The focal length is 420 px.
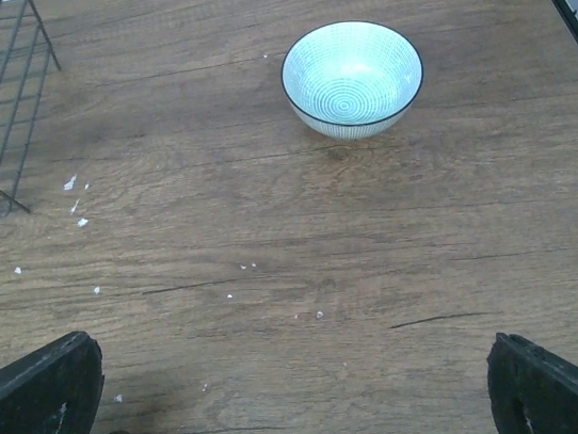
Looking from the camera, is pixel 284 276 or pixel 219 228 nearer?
pixel 284 276

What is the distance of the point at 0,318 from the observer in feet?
1.08

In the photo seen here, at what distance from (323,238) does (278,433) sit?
143 mm

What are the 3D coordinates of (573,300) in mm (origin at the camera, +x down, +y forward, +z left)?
(59, 296, -203)

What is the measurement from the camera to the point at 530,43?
0.40 metres

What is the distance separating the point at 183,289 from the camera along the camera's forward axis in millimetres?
327

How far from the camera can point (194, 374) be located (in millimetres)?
299

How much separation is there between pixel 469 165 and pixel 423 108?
0.07 metres

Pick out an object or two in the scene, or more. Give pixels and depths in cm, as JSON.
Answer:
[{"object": "bowl", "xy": [352, 78], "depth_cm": 37.6}]

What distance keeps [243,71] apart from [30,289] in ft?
0.91

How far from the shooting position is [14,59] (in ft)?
1.51

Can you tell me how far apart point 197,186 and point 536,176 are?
28.6 centimetres

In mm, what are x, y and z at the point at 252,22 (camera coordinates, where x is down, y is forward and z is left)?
(-212, 448, 40)

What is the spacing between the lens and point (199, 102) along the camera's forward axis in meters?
0.41

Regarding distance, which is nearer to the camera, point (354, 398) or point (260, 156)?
point (354, 398)

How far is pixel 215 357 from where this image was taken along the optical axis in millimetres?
303

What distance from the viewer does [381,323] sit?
302 mm

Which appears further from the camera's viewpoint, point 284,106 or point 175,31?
point 175,31
